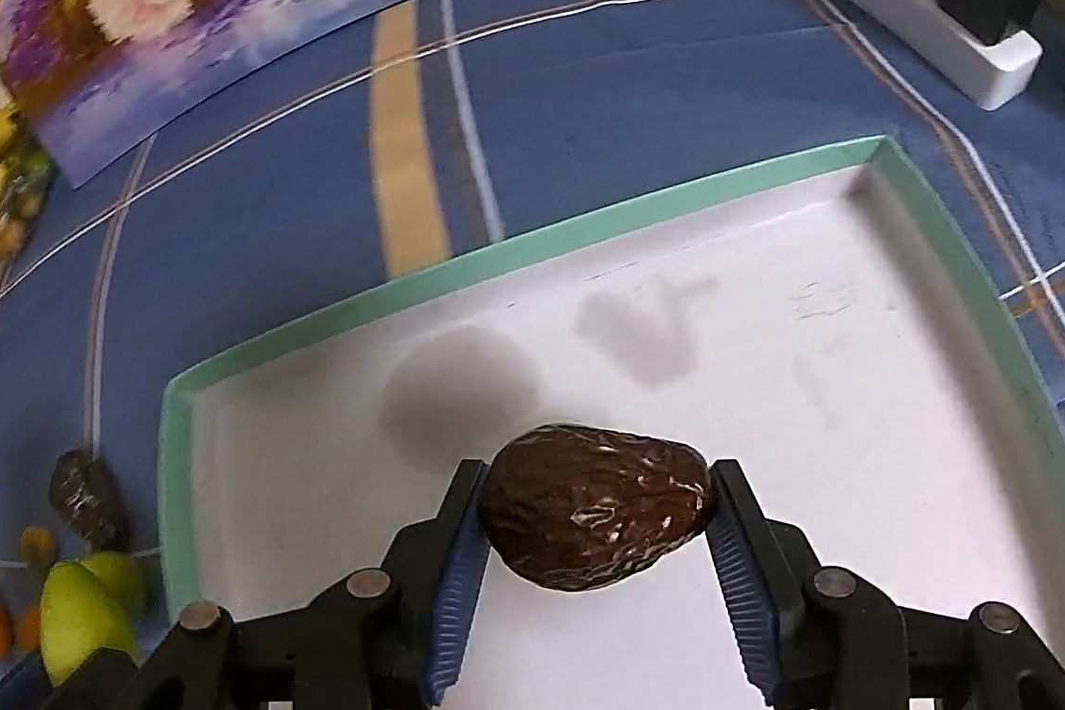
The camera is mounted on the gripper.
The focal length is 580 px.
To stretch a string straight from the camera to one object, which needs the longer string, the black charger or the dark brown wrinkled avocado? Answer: the black charger
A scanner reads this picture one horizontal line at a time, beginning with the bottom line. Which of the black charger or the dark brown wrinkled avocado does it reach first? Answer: the dark brown wrinkled avocado
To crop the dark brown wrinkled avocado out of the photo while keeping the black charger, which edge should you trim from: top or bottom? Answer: bottom
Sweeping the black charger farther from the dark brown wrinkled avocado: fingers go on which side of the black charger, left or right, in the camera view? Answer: left
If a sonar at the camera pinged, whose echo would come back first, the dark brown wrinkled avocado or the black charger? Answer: the dark brown wrinkled avocado
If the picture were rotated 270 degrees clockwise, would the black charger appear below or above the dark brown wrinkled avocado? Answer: above
